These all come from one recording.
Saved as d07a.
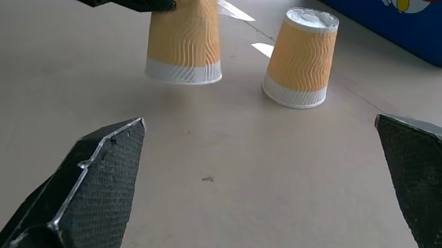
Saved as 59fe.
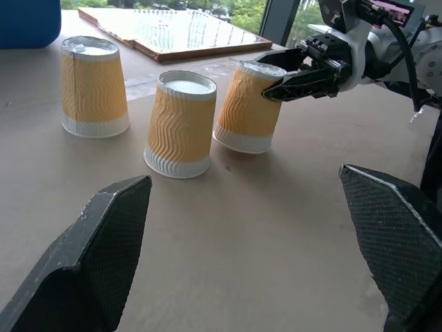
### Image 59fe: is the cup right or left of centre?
Left.

